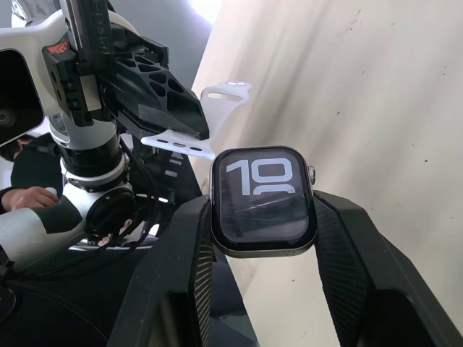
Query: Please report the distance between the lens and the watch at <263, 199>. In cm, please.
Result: 9.5 centimetres.
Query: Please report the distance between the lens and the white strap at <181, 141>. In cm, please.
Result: 11.2 centimetres.
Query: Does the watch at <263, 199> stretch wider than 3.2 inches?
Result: No.
